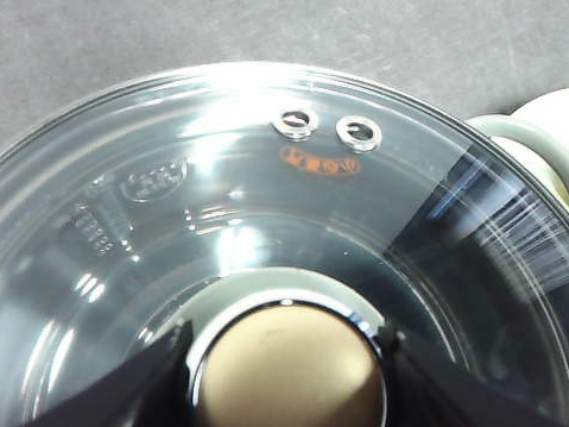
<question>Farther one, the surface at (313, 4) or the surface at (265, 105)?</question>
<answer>surface at (313, 4)</answer>
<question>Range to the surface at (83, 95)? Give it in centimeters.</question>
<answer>36.0</answer>
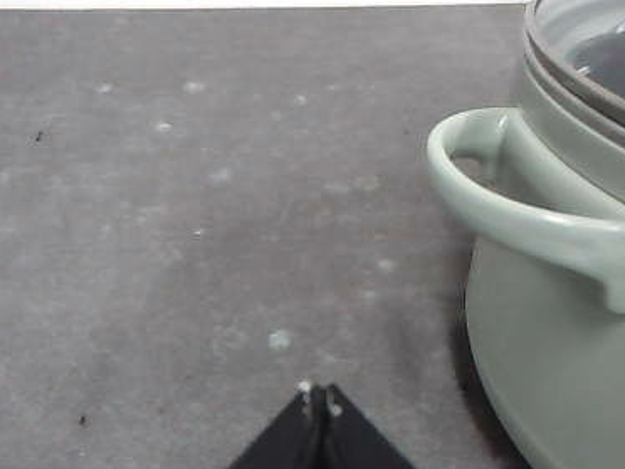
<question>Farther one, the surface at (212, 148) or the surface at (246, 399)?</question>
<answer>surface at (212, 148)</answer>
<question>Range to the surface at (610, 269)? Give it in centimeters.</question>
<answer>17.7</answer>
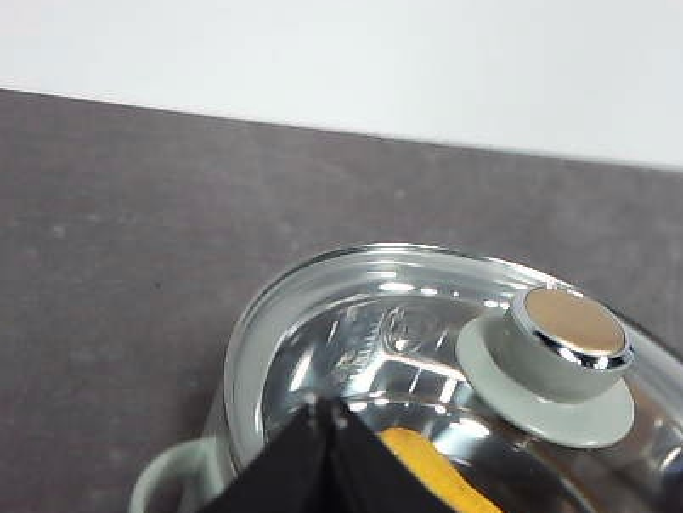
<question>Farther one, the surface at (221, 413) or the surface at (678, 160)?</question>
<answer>surface at (678, 160)</answer>
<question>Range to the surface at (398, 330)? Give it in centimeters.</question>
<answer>39.4</answer>
